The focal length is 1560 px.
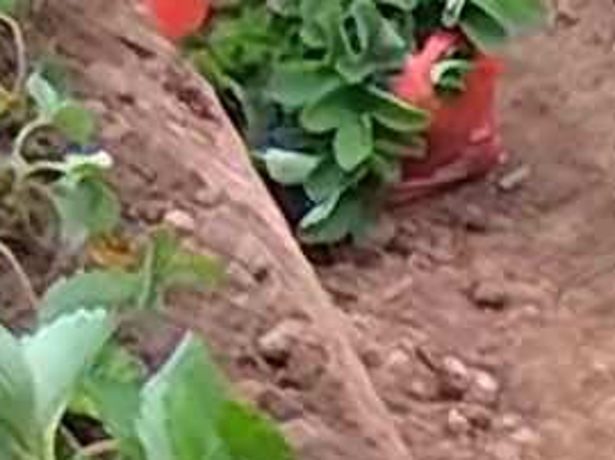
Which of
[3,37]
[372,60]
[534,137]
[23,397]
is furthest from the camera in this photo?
[534,137]

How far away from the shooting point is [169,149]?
1023mm

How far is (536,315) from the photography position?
1192 millimetres

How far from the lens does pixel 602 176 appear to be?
4.354ft

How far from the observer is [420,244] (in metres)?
1.306

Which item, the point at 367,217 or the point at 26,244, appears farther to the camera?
the point at 367,217

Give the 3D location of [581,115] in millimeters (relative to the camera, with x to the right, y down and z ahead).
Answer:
(248, -104, 1391)

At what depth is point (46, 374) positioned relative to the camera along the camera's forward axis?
50.0 centimetres

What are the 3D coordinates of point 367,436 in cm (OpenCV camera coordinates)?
(3.4, 11.5, 86.6)

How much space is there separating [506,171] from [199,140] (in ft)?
1.285

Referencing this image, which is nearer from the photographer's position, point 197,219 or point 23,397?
point 23,397

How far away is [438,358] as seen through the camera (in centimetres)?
111.7

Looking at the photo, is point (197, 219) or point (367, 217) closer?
point (197, 219)

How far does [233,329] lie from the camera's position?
852mm

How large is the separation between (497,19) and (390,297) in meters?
0.245

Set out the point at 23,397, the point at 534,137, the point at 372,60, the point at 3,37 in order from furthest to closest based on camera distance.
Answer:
1. the point at 534,137
2. the point at 372,60
3. the point at 3,37
4. the point at 23,397

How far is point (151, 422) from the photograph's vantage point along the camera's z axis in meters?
0.512

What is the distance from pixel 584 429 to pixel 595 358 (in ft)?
0.320

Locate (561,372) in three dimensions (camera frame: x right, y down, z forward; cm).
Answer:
(18.1, 10.2, 110.2)

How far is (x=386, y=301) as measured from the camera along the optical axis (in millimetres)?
1210

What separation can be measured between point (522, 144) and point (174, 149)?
47.1 cm

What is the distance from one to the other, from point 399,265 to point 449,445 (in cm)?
26.8

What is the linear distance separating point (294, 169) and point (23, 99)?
0.253m
